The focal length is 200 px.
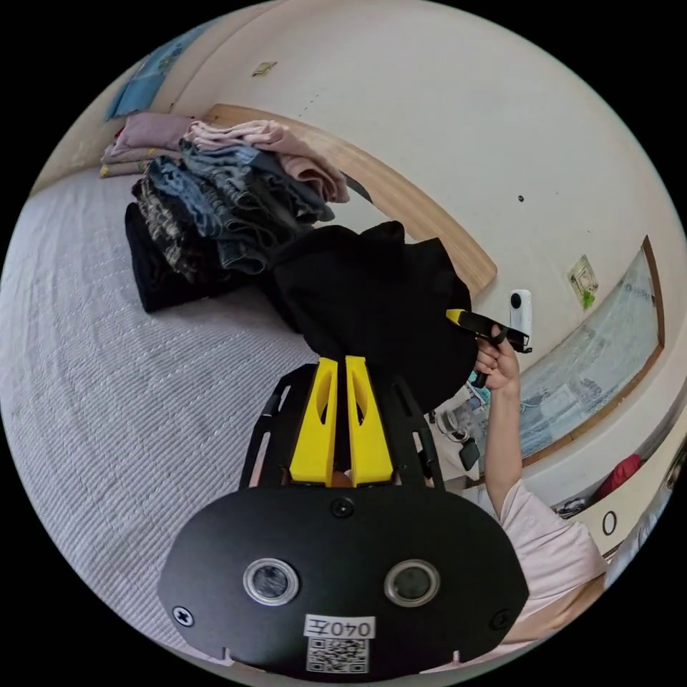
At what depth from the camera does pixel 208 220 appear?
29.7 cm

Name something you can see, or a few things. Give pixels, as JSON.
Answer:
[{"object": "jacket", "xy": [371, 300]}, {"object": "bed", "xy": [107, 400]}]
